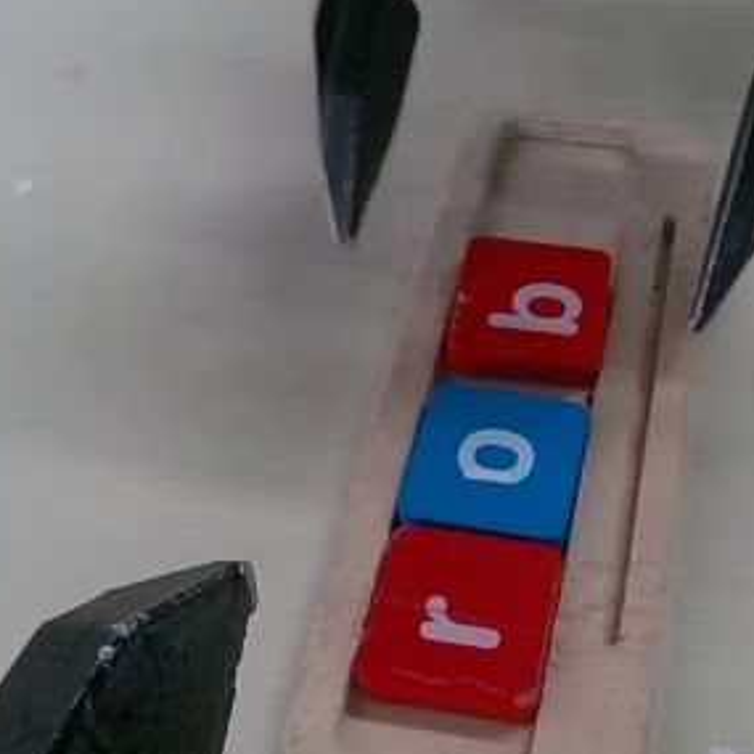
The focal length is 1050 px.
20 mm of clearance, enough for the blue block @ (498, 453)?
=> no
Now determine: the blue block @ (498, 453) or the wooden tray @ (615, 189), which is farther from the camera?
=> the wooden tray
